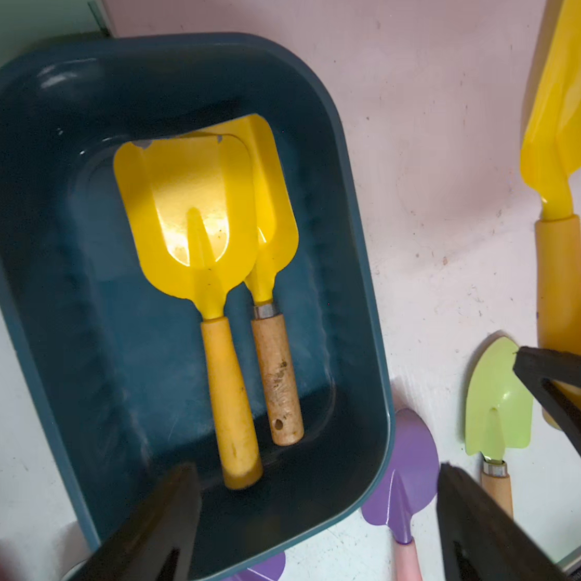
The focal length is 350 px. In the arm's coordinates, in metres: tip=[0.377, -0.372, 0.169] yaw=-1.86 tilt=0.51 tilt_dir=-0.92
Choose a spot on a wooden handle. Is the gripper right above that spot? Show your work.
Wooden handle: pixel (269, 328)
Spot straight below the gripper: (245, 356)
Gap right in the picture ≈ 0.012 m
Gap up in the picture ≈ 0.021 m
Picture right, in the arm's axes = (cos(yaw), sin(yaw)) = (cos(-1.86), sin(-1.86)) = (-0.285, -0.958)
Picture up, in the arm's axes = (-sin(yaw), cos(yaw)) = (0.958, -0.285)
Move = gap right × picture right + gap up × picture up = 0.012 × (-0.285, -0.958) + 0.021 × (0.958, -0.285) = (0.017, -0.017) m
Target = tip + move = (0.377, -0.372) + (0.017, -0.017) = (0.394, -0.389) m
Length of the move = √(0.017² + (-0.017)²) = 0.024 m
Lined up (within 0.02 m)? 0.024 ≥ 0.02, so no
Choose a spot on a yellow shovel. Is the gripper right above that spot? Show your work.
Yellow shovel: pixel (186, 185)
Spot straight below the gripper: (245, 356)
Gap right in the picture ≈ -0.034 m
Gap up in the picture ≈ 0.098 m
Picture right, in the arm's axes = (cos(yaw), sin(yaw)) = (cos(-1.86), sin(-1.86)) = (-0.285, -0.958)
Picture up, in the arm's axes = (-sin(yaw), cos(yaw)) = (0.958, -0.285)
Move = gap right × picture right + gap up × picture up = -0.034 × (-0.285, -0.958) + 0.098 × (0.958, -0.285) = (0.104, 0.005) m
Target = tip + move = (0.377, -0.372) + (0.104, 0.005) = (0.481, -0.367) m
Length of the move = √(0.104² + 0.005²) = 0.104 m
Lined up (within 0.02 m)? 0.104 ≥ 0.02, so no
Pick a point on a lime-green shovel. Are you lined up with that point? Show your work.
Lime-green shovel: pixel (498, 397)
Spot straight below the gripper: (245, 356)
Gap right in the picture ≈ 0.217 m
Gap up in the picture ≈ -0.050 m
Picture right, in the arm's axes = (cos(yaw), sin(yaw)) = (cos(-1.86), sin(-1.86)) = (-0.285, -0.958)
Picture up, in the arm's axes = (-sin(yaw), cos(yaw)) = (0.958, -0.285)
Move = gap right × picture right + gap up × picture up = 0.217 × (-0.285, -0.958) + (-0.050) × (0.958, -0.285) = (-0.110, -0.194) m
Target = tip + move = (0.377, -0.372) + (-0.110, -0.194) = (0.267, -0.566) m
Length of the move = √((-0.110)² + (-0.194)²) = 0.223 m
Lined up (within 0.02 m)? 0.223 ≥ 0.02, so no
